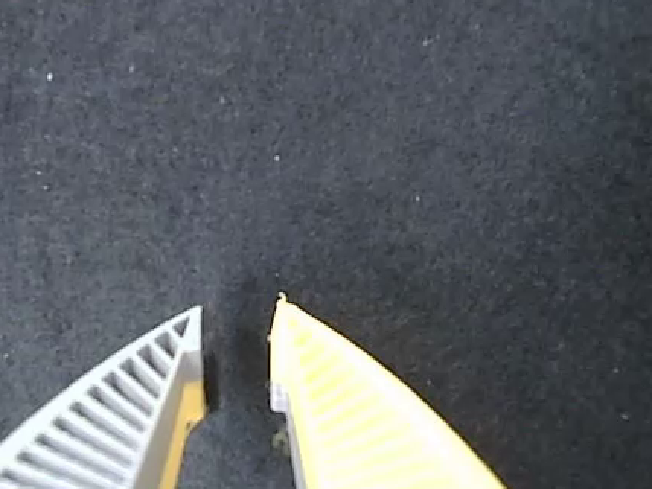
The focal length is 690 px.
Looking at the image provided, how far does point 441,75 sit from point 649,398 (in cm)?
6.5

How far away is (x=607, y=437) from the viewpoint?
126 millimetres

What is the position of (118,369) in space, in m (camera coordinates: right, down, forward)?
(-0.031, 0.019, 0.102)

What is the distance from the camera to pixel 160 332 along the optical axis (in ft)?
0.36

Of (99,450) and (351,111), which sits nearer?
(99,450)

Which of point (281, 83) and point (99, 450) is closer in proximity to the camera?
point (99, 450)

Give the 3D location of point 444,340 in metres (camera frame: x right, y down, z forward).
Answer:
(0.020, 0.017, 0.124)

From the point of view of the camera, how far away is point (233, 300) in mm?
124

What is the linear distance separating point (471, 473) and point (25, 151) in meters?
0.09

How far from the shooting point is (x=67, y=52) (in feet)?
0.39

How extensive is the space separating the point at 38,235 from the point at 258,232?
0.135 ft

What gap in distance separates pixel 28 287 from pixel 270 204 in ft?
0.16

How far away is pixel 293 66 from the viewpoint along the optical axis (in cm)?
11.9

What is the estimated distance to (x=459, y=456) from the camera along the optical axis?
88 millimetres

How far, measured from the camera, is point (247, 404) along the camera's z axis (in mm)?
127

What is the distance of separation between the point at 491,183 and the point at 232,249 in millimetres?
46

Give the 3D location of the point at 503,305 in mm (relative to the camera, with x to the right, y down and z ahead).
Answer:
(30, 10, 123)

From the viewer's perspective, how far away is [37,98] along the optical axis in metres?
0.12

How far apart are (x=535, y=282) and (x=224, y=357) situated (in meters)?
0.06

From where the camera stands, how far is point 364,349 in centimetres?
12.5

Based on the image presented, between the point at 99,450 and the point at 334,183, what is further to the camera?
the point at 334,183
